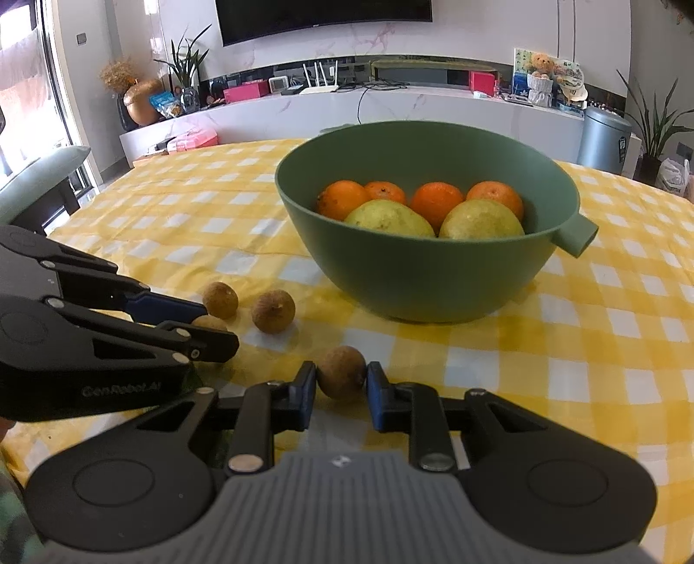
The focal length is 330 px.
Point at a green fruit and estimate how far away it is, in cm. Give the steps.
Position in the image: (386, 216)
Edge pixels: (355, 209), (430, 226)
Apparent size = √((430 - 355)² + (226 - 209)²) = 77 px
True size ≈ 4.5 cm
Depth = focal length × true size / apparent size = 330 × 4.5 / 77 = 19.3 cm
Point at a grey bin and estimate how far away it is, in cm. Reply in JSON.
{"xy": [603, 147], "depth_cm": 96.7}
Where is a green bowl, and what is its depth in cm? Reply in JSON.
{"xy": [413, 279], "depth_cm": 14.5}
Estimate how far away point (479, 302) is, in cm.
15.9
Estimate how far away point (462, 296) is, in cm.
15.3
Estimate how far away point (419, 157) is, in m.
0.265
